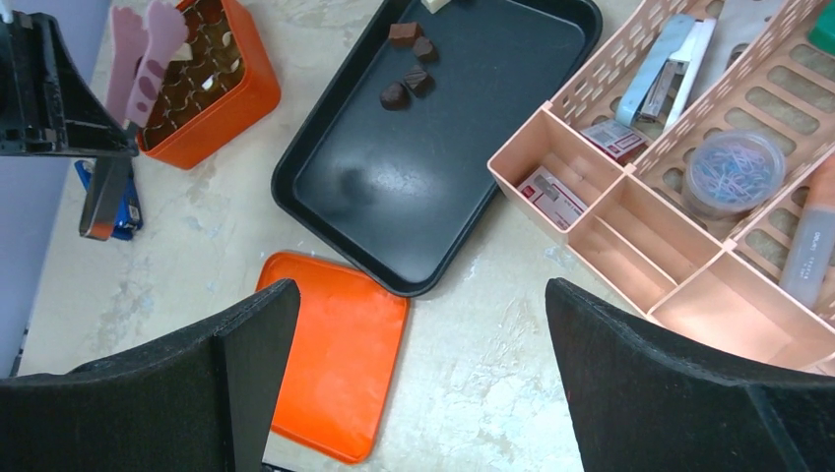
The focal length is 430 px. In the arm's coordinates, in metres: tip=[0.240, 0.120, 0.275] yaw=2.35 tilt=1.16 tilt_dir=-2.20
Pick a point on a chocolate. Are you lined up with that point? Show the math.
Chocolate: at (395, 98)
Spot straight below the gripper: (525, 323)
Error right in the picture ≈ -0.124 m
Error up in the picture ≈ 0.243 m
Picture right, in the arm's axes = (cos(yaw), sin(yaw)) = (cos(2.35), sin(2.35)) = (-0.703, 0.711)
Picture up, in the arm's axes = (-sin(yaw), cos(yaw)) = (-0.711, -0.703)
Move = error right × picture right + error up × picture up = -0.124 × (-0.703, 0.711) + 0.243 × (-0.711, -0.703) = (-0.086, -0.259) m
New position = tip + move = (0.240, 0.120) + (-0.086, -0.259) = (0.154, -0.139) m
Distance to move = √((-0.086)² + (-0.259)²) = 0.273 m
Lined up (within 0.02 m)? 0.273 ≥ 0.02, so no
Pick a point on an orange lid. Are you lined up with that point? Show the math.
Orange lid: at (352, 315)
Spot straight below the gripper: (525, 323)
Error right in the picture ≈ -0.178 m
Error up in the picture ≈ 0.012 m
Picture right, in the arm's axes = (cos(yaw), sin(yaw)) = (cos(2.35), sin(2.35)) = (-0.703, 0.711)
Picture up, in the arm's axes = (-sin(yaw), cos(yaw)) = (-0.711, -0.703)
Move = error right × picture right + error up × picture up = -0.178 × (-0.703, 0.711) + 0.012 × (-0.711, -0.703) = (0.117, -0.135) m
New position = tip + move = (0.240, 0.120) + (0.117, -0.135) = (0.357, -0.015) m
Distance to move = √(0.117² + (-0.135)²) = 0.179 m
Lined up (within 0.02 m)? 0.179 ≥ 0.02, so no
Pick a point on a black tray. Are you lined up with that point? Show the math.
Black tray: at (384, 182)
Spot straight below the gripper: (525, 323)
Error right in the picture ≈ -0.143 m
Error up in the picture ≈ 0.154 m
Picture right, in the arm's axes = (cos(yaw), sin(yaw)) = (cos(2.35), sin(2.35)) = (-0.703, 0.711)
Picture up, in the arm's axes = (-sin(yaw), cos(yaw)) = (-0.711, -0.703)
Move = error right × picture right + error up × picture up = -0.143 × (-0.703, 0.711) + 0.154 × (-0.711, -0.703) = (-0.009, -0.210) m
New position = tip + move = (0.240, 0.120) + (-0.009, -0.210) = (0.231, -0.090) m
Distance to move = √((-0.009)² + (-0.210)²) = 0.210 m
Lined up (within 0.02 m)? 0.210 ≥ 0.02, so no
